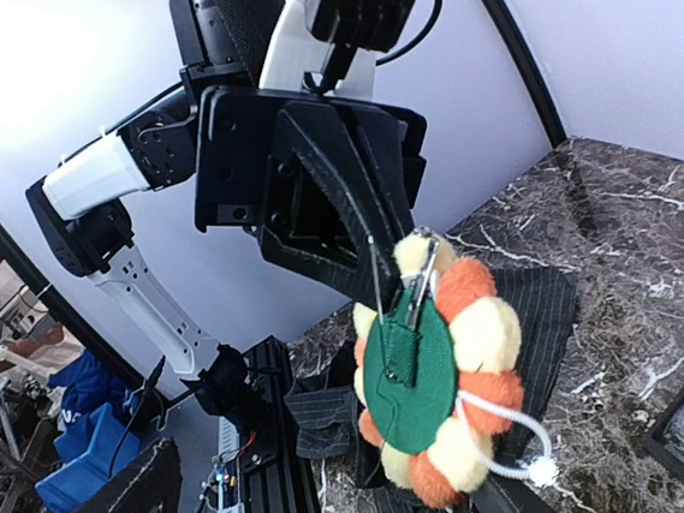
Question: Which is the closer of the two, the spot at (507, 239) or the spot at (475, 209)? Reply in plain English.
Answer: Of the spot at (507, 239) and the spot at (475, 209), the lower depth value goes to the spot at (507, 239).

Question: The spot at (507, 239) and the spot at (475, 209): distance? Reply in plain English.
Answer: In the real scene, the spot at (507, 239) and the spot at (475, 209) are separated by 16.9 cm, point to point.

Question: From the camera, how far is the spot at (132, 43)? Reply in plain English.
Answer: In this image, the depth of the spot at (132, 43) is roughly 55.2 cm.

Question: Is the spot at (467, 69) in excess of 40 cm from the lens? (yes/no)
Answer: Yes

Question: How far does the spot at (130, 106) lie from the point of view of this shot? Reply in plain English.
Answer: The image puts the spot at (130, 106) at a depth of 58.7 cm.

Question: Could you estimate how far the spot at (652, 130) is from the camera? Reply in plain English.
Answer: The spot at (652, 130) appears at a camera distance of 51.8 cm.

